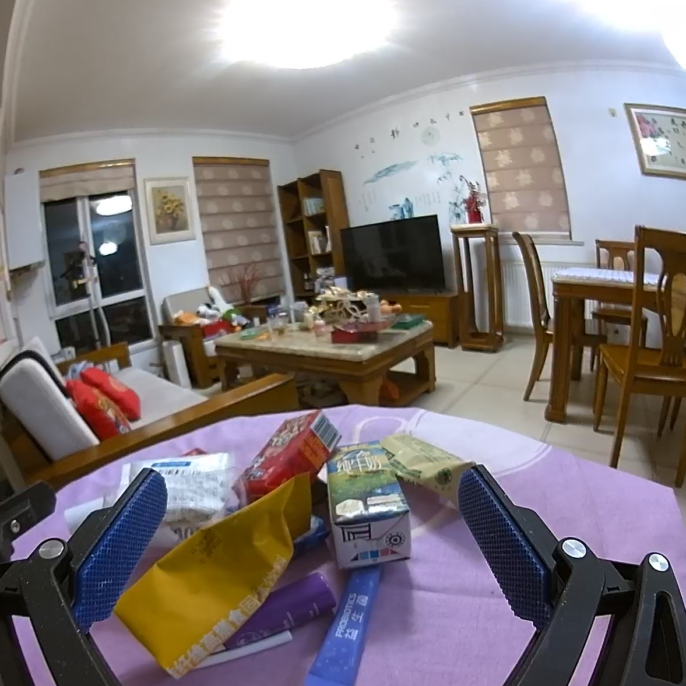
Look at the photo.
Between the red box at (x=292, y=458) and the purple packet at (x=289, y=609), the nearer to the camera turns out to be the purple packet.
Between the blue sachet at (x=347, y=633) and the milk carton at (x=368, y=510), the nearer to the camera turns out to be the blue sachet.
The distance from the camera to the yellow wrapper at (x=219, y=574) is 0.177 m.
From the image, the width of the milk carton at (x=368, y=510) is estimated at 0.047 m.
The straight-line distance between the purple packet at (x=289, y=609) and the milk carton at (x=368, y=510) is 0.075 m.
